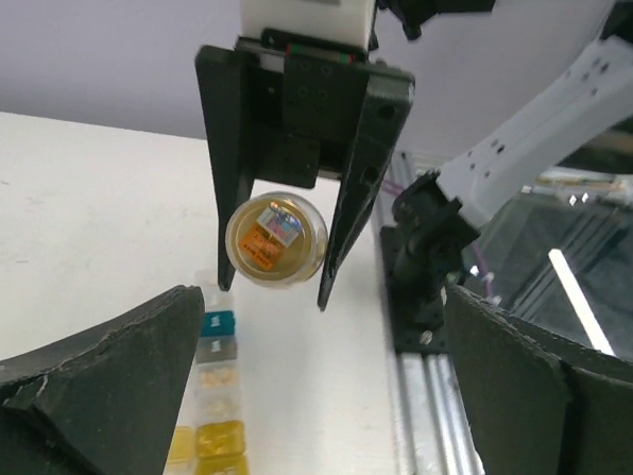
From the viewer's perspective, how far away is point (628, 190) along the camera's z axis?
0.79 m

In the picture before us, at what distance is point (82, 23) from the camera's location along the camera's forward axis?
1.985 ft

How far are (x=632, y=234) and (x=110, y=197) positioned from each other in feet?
2.68

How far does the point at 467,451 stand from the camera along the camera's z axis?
393 mm

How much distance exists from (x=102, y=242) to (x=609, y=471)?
53.3cm

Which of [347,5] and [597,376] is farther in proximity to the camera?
[347,5]

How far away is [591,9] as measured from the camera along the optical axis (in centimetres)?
58.9

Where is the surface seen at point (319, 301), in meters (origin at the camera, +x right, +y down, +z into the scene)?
(0.002, 0.035, 0.230)

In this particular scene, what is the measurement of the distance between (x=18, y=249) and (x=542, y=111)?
1.876 feet

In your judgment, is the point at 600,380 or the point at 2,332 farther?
the point at 2,332

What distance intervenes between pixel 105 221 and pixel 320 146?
15.49 inches

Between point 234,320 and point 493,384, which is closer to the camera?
point 493,384

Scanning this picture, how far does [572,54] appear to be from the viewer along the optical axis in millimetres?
629

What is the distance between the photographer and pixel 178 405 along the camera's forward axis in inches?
5.07

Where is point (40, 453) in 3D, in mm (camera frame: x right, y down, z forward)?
(-45, 35, 67)

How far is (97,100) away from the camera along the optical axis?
682 mm

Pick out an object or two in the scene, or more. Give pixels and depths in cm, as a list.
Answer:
- containers [216,379]: 40.1 cm

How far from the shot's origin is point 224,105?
0.20m
